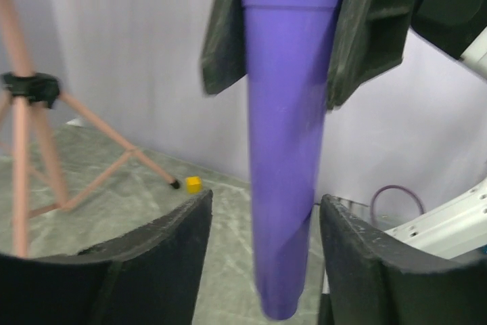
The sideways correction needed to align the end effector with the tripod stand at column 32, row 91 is 11.9 inches to the left.
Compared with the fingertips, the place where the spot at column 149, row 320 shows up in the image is lower.
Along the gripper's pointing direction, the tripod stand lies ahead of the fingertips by 8.4 inches.
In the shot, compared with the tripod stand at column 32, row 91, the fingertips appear lower.
